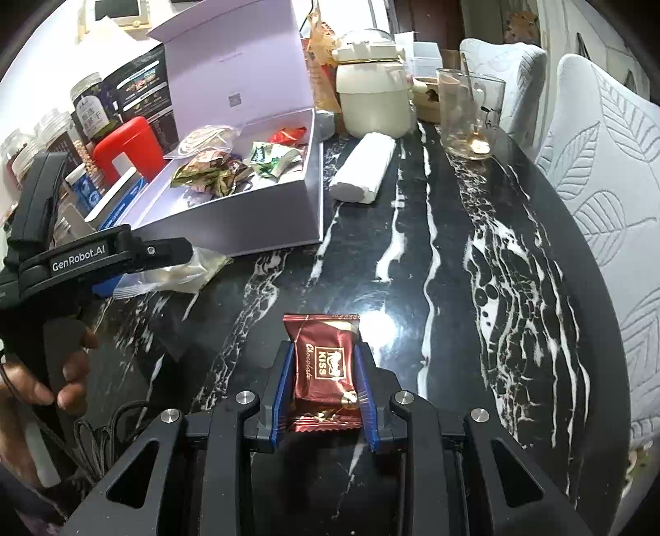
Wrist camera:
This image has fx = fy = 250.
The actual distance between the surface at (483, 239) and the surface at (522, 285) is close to 5 cm.
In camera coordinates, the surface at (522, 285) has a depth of 14 cm.
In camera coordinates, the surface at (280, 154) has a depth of 25 cm.
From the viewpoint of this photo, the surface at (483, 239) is 17 cm away.
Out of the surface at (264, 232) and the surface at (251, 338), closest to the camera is the surface at (251, 338).
